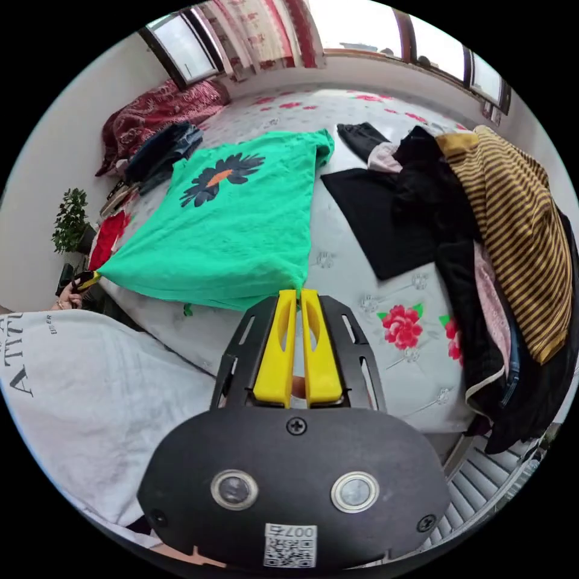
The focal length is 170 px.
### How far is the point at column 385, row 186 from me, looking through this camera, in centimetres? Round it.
38 centimetres.

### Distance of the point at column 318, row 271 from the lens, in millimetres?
354 millimetres.

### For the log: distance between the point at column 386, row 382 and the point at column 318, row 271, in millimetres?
264 millimetres.

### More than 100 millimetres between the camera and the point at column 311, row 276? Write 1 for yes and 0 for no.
1

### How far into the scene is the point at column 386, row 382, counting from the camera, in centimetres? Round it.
27 centimetres.

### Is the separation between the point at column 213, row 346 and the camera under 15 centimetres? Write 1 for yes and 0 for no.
0

